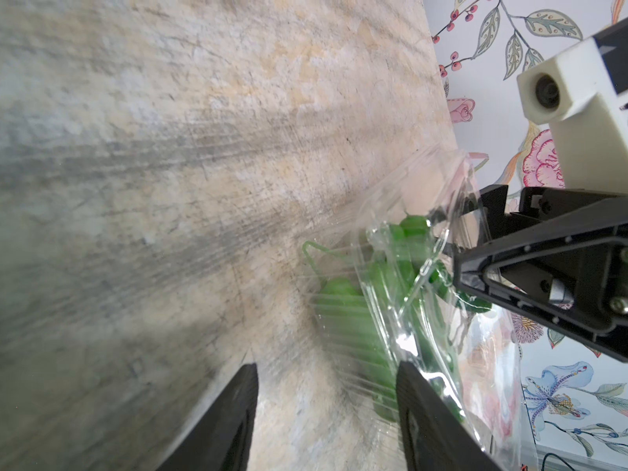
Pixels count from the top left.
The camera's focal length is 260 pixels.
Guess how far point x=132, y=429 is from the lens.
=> Point x=132, y=429 sits about 85 mm away.
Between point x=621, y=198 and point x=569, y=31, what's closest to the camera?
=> That would be point x=621, y=198.
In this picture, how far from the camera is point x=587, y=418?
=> It's about 541 mm away.
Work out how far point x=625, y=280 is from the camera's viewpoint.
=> Roughly 101 mm from the viewpoint.
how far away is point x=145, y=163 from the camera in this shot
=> It's roughly 97 mm from the lens.
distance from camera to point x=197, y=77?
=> Approximately 116 mm.
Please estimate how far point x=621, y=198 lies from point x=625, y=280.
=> 32 mm or so.
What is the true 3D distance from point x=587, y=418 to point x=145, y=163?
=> Close to 880 mm.
